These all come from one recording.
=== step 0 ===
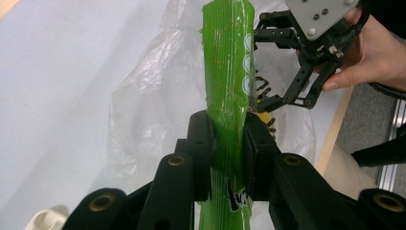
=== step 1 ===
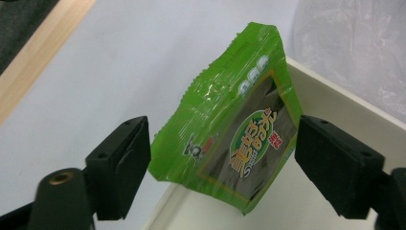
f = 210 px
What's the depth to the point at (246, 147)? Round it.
16cm
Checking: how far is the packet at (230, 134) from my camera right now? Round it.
14cm
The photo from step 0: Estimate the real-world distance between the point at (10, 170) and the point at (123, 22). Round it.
24cm
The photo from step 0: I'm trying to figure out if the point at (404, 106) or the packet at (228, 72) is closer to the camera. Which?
The packet at (228, 72)
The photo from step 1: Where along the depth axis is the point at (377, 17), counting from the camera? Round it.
24cm
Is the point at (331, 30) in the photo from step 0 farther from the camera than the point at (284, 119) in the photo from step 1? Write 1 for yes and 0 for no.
1
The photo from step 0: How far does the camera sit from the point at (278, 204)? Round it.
7cm
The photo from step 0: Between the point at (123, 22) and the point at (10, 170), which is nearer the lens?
The point at (10, 170)
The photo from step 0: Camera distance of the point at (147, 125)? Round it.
29cm
